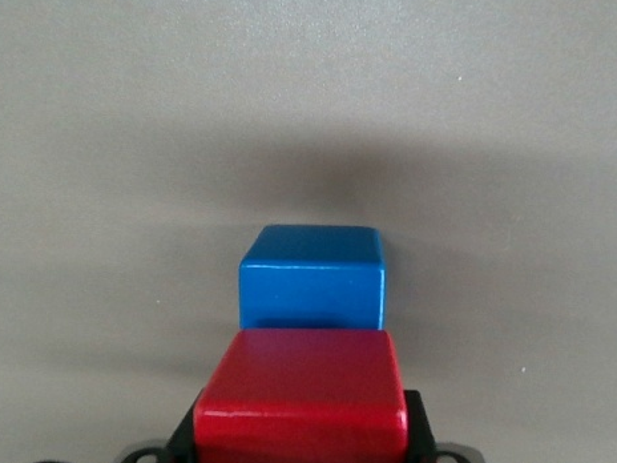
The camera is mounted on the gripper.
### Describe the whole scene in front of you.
I see a plain grey surface with a few tiny pale specks and soft shadows across it. A shiny red block is at the bottom of the view, with black parts of my gripper on either side, and a shiny blue block is right beyond it.

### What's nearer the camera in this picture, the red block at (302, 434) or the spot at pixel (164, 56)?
the red block at (302, 434)

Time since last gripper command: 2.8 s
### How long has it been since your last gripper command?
2.8 s

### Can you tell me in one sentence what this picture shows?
A glossy red block sits at the bottom edge of the view between black gripper parts, with a glossy blue block just beyond it on a plain grey surface.

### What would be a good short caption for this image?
Red and blue blocks near a gripper

